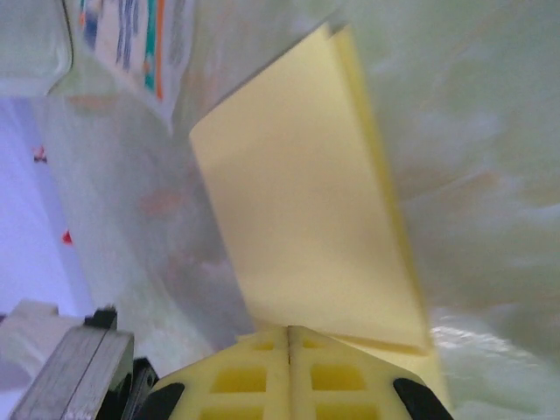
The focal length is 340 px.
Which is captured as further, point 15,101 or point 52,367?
point 15,101

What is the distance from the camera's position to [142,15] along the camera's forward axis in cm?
17.9

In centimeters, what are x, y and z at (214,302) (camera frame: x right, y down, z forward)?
(-4.2, 5.7, 21.1)

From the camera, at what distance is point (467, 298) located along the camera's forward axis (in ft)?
0.295

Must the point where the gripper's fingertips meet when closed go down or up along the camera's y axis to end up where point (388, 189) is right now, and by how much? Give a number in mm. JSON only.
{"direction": "up", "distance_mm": 43}

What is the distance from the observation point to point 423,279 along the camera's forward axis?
3.88 inches

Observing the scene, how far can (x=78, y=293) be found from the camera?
0.686 metres

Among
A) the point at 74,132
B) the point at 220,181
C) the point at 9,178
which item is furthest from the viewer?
the point at 9,178

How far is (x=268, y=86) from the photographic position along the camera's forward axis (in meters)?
0.128

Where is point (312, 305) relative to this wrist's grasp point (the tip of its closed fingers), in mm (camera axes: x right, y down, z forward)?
(11, 3, 47)

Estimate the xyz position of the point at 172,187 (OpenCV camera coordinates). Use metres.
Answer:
(-0.070, -0.015, 0.216)

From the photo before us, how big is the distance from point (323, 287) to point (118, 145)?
22.5cm

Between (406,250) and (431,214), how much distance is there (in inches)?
0.57

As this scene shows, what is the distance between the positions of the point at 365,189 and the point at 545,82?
0.051 meters

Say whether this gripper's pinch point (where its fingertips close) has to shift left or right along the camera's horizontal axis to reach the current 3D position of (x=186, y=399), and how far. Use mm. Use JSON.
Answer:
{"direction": "left", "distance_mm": 19}

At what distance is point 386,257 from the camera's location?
10.7 centimetres

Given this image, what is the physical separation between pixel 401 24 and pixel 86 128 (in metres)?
0.348

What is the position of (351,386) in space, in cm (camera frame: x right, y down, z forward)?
(1.5, 3.7, 7.2)

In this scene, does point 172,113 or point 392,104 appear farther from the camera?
point 172,113

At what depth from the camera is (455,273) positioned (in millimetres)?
91

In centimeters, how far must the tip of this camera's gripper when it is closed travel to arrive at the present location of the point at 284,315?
6.5

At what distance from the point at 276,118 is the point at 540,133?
83 millimetres

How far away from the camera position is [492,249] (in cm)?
8.3

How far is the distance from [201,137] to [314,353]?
130mm

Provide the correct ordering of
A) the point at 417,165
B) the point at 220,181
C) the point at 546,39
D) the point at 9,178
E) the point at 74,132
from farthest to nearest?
the point at 9,178 > the point at 74,132 > the point at 220,181 > the point at 417,165 > the point at 546,39

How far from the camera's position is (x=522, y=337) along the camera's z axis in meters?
0.082
